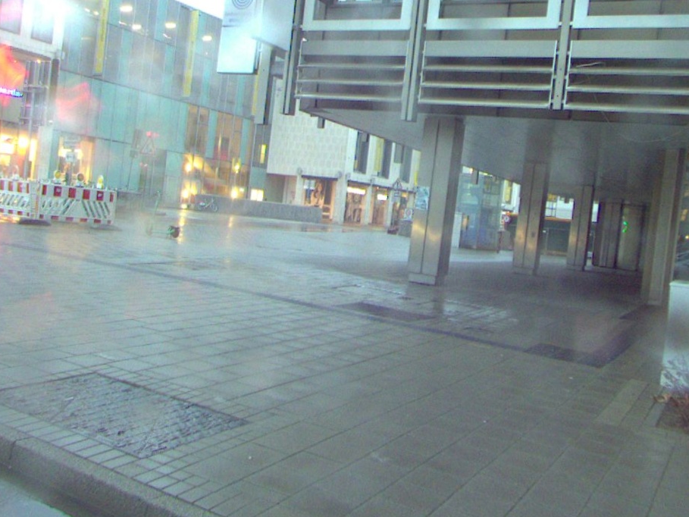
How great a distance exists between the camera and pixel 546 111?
12.7 m

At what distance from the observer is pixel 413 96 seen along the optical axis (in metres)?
12.6

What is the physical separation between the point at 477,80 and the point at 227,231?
16.5 metres

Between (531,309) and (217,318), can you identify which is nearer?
(217,318)

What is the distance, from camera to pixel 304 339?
7651mm

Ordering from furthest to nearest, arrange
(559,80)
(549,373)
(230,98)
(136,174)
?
(230,98) → (136,174) → (559,80) → (549,373)

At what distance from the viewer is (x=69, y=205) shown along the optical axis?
64.4 feet

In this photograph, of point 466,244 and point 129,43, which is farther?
point 129,43

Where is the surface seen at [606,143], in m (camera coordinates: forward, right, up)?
(14.97, 5.27, 2.22)

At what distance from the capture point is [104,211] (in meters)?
20.3

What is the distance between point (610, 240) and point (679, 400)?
95.0 ft

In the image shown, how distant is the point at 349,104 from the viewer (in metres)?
14.5

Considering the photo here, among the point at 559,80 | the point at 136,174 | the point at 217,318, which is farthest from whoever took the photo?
the point at 136,174

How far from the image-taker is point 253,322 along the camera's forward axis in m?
8.31

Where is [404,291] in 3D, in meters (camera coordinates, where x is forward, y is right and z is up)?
(13.39, 1.07, -0.55)

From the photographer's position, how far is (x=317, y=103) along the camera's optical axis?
1484cm

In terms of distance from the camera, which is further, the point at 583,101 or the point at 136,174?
the point at 136,174

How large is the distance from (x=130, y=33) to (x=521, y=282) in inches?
2093

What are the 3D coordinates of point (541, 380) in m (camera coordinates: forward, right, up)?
(7.10, 1.85, -1.10)

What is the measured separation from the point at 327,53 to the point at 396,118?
2.16 m

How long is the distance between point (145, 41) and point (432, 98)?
5609cm

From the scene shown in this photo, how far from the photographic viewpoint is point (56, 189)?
19270 millimetres

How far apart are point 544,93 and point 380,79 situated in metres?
3.14
